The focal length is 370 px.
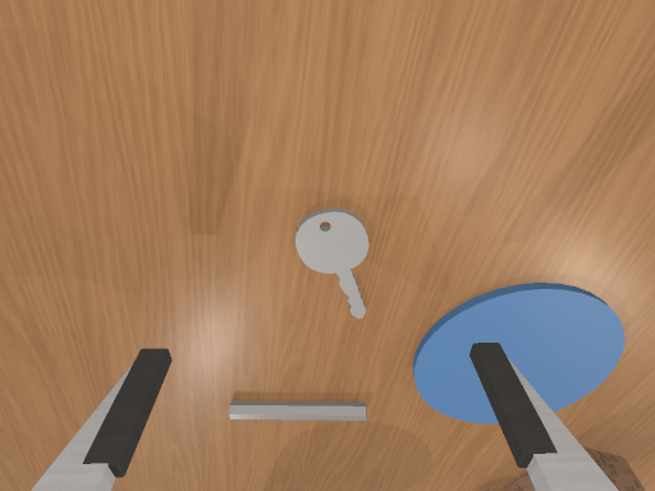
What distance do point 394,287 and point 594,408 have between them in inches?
5.56

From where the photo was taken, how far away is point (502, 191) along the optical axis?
12.7cm

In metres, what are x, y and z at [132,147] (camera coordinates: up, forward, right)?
(0.032, 0.119, -0.063)

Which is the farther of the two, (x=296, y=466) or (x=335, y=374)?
(x=296, y=466)

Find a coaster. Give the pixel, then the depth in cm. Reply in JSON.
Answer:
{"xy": [535, 336], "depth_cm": 16.0}

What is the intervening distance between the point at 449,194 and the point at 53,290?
6.38 inches

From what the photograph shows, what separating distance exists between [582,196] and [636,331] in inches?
3.25

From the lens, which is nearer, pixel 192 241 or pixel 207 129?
pixel 207 129

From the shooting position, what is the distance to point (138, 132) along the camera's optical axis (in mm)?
116

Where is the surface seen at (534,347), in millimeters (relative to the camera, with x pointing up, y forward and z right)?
(-45, 164, 92)

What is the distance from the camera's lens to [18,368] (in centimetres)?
17.9

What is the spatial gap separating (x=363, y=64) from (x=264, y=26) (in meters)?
0.029

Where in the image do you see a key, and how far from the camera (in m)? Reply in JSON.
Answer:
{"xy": [335, 248], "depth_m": 0.136}

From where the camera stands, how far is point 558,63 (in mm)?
105

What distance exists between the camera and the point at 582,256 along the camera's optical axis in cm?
14.2

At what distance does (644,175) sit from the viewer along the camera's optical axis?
124 millimetres

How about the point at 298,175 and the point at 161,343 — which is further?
the point at 161,343

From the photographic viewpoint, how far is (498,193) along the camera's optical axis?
0.128 m

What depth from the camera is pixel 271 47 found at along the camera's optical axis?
0.103 meters
